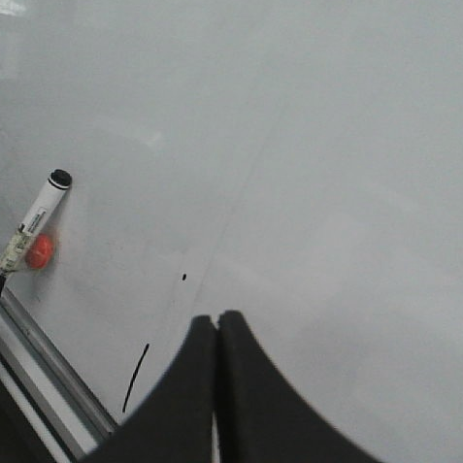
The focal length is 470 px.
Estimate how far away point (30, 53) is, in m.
0.363
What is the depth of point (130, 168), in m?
0.303
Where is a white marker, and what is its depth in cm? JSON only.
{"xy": [52, 191], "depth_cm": 35.0}
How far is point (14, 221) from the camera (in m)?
0.419
